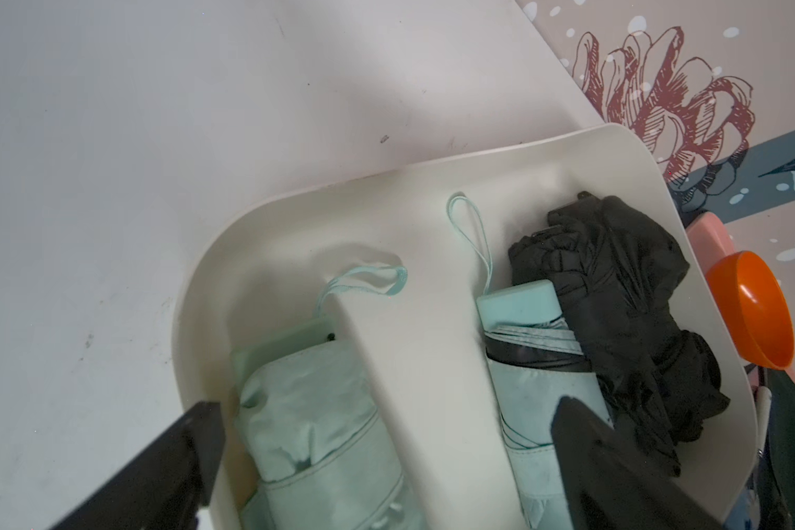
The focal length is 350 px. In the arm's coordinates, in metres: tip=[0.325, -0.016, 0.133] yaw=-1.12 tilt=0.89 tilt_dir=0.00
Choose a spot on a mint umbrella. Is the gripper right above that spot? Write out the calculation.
Mint umbrella: at (316, 430)
Spot straight below the gripper: (312, 384)
Offset right in the picture ≈ 0.002 m
Offset up in the picture ≈ -0.017 m
Picture right, in the arm's axes = (cos(yaw), sin(yaw)) = (cos(-1.12), sin(-1.12)) = (0.436, -0.900)
Picture up, in the arm's axes = (-sin(yaw), cos(yaw)) = (0.900, 0.436)
Move = offset right * picture right + offset up * picture up = 0.002 * (0.436, -0.900) + (-0.017) * (0.900, 0.436) = (-0.014, -0.009) m
Goal = tip + move = (0.325, -0.016) + (-0.014, -0.009) = (0.311, -0.025) m
Length of the move = sqrt((-0.014)^2 + (-0.009)^2) = 0.017 m
Lined up (within 0.02 m)? 0.017 < 0.02, so yes
